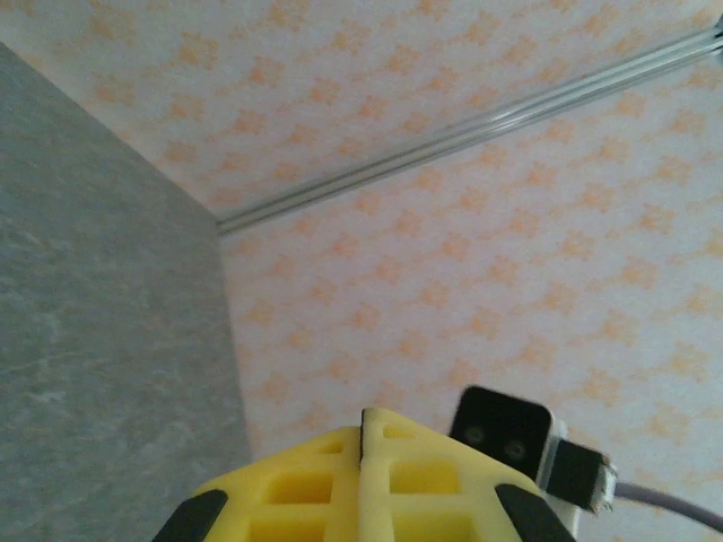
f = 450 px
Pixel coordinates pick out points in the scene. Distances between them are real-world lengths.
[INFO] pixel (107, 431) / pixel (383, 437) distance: 443 millimeters
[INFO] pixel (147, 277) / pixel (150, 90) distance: 249 millimeters
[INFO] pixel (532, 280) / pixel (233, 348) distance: 506 millimeters
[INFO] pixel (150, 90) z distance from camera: 589 millimeters
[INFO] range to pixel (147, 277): 573 millimeters
